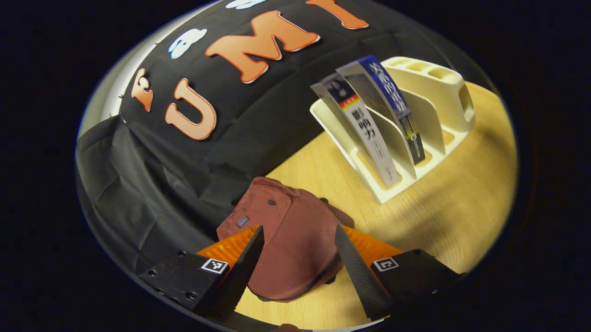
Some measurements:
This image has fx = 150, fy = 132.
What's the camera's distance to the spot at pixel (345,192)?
33 cm
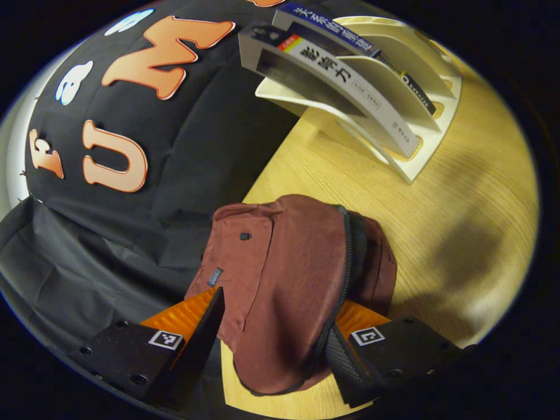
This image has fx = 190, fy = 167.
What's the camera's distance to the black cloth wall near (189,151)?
51 cm
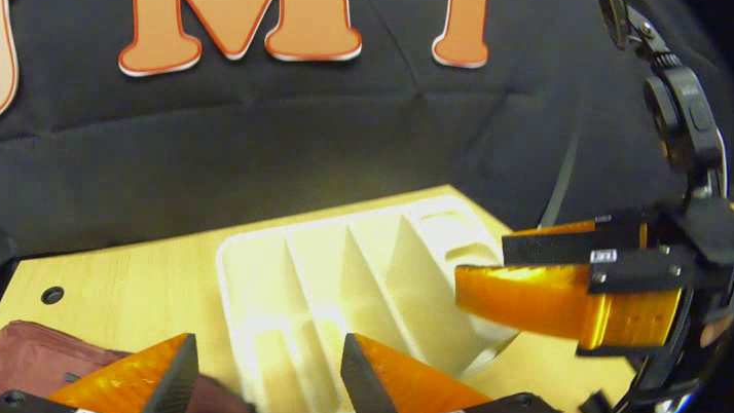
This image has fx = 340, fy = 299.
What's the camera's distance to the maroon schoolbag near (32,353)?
20 cm
